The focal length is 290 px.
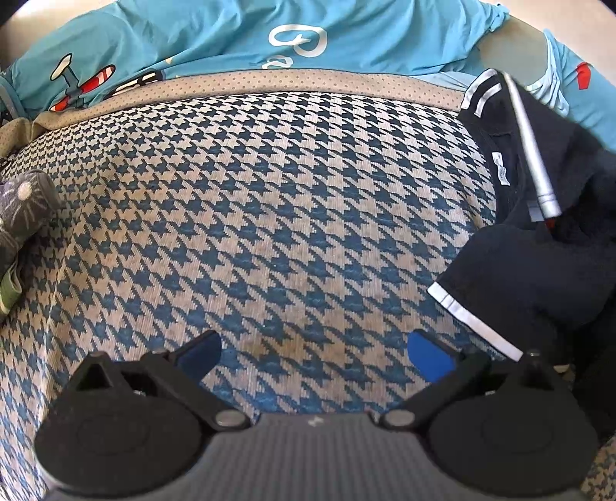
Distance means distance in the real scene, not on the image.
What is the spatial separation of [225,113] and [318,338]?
251 millimetres

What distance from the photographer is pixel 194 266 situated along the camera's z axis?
182 millimetres

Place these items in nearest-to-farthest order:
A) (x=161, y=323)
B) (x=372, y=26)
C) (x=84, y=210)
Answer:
1. (x=161, y=323)
2. (x=84, y=210)
3. (x=372, y=26)

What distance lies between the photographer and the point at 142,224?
0.197 meters

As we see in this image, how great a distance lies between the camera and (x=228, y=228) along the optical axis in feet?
0.651

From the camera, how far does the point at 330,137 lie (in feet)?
0.812

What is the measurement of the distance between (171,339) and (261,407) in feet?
0.224

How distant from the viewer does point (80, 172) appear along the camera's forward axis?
22.6 centimetres

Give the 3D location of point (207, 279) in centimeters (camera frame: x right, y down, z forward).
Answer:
(-7.0, 0.9, 17.9)

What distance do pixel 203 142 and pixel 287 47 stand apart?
169 millimetres

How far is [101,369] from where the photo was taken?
6.9 cm

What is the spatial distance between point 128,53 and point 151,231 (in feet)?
1.027

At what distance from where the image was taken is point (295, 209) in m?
0.208

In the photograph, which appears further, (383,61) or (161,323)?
(383,61)

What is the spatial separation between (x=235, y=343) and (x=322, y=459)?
4.77 inches

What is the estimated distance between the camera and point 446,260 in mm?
194

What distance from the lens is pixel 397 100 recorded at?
29.8 cm

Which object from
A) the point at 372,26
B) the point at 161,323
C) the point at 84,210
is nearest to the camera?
the point at 161,323

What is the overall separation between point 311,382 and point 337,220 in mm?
113

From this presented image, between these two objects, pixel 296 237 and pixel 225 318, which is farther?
pixel 296 237

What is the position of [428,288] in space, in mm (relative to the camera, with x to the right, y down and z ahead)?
(72, 15, 172)

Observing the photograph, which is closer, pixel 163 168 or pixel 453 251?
pixel 453 251

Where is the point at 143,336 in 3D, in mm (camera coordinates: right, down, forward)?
(-109, 45, 154)
